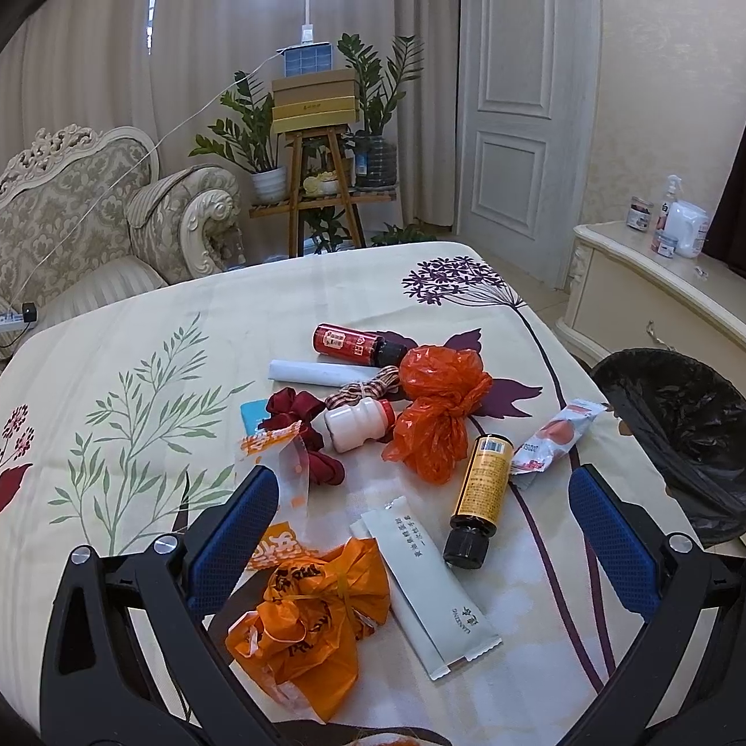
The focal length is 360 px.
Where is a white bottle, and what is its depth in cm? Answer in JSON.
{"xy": [358, 424], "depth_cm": 19.8}
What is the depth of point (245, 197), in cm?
114.0
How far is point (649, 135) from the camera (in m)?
0.945
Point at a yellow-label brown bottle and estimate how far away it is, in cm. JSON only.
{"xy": [477, 499], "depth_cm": 16.2}
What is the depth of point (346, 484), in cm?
18.9
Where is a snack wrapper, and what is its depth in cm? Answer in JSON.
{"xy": [555, 435], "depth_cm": 19.0}
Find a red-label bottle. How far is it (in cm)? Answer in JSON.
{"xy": [354, 344], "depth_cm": 25.4}
